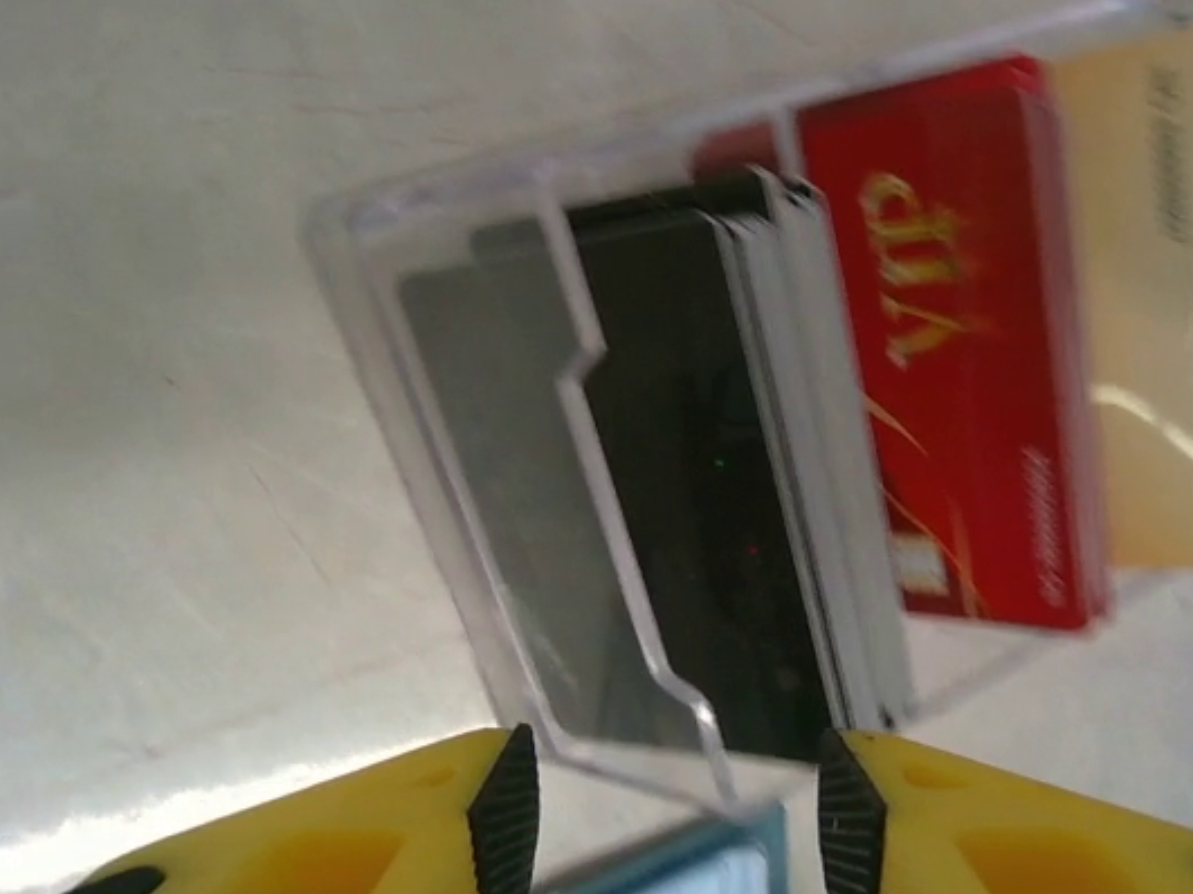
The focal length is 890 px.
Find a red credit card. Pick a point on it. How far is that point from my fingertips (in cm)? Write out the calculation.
Where the fingertips would meet: pixel (679, 776), depth ≈ 9.3 cm
Red credit card: pixel (937, 171), depth ≈ 12.5 cm
Ahead = object depth - fingertip depth = 12.5 - 9.3 = 3.2 cm
Right of the fingertips ≈ 3.7 cm
Down from the fingertips ≈ -7.4 cm
Total distance = √(ahead² + right² + down²) = √(3.2² + 3.7² + (-7.4)²) = 8.9 cm
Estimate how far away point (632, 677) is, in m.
0.141
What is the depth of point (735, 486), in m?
0.117
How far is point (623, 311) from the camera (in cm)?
11.4
